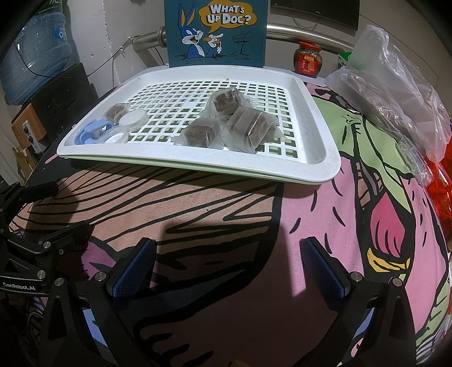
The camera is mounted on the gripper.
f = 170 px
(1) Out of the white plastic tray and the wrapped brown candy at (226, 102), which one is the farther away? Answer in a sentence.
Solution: The farther one is the white plastic tray.
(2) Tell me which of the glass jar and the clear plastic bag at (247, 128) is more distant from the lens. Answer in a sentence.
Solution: My answer is the glass jar.
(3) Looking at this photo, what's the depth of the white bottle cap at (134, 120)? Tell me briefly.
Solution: 17.3 cm from the camera.
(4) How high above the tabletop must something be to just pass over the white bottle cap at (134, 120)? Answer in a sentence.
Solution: Its top is 2.6 cm up.
